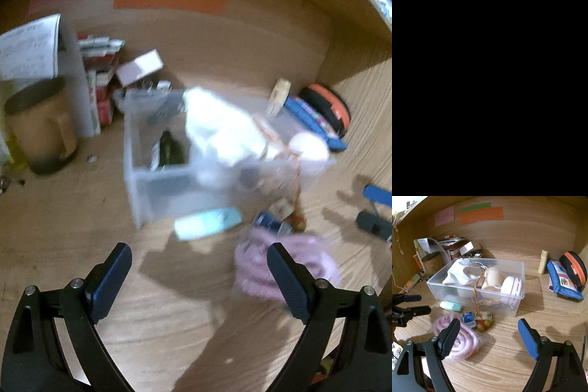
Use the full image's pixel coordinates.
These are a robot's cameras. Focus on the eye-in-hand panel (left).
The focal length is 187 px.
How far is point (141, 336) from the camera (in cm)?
11.5
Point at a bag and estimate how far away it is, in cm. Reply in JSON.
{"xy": [314, 262], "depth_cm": 15.3}
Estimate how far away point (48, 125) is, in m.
0.143
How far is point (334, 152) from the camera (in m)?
0.384
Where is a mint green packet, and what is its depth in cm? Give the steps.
Position in the image: (208, 223)
Edge pixels: (174, 232), (240, 214)
Apparent size = √((240 - 174)² + (232 - 214)²) = 68 px
True size ≈ 7.2 cm
Depth = focal length · true size / apparent size = 187 · 7.2 / 68 = 19.8 cm
